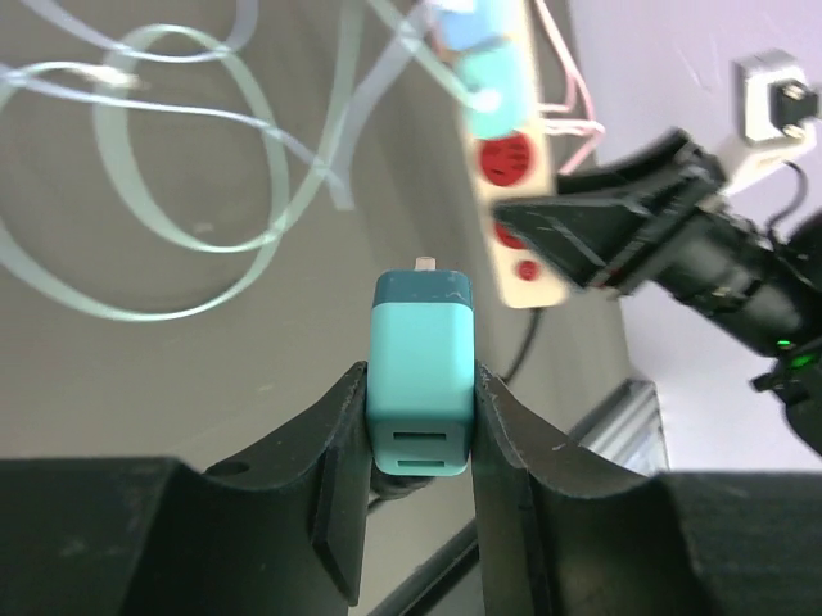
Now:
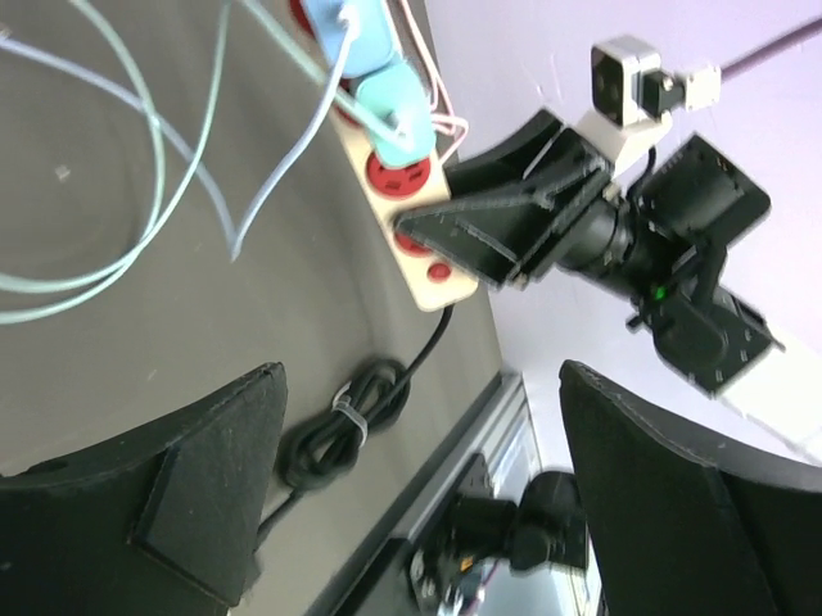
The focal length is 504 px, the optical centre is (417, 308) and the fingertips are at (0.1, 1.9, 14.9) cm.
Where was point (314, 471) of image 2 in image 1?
[398, 480]
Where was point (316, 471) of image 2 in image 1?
[396, 482]
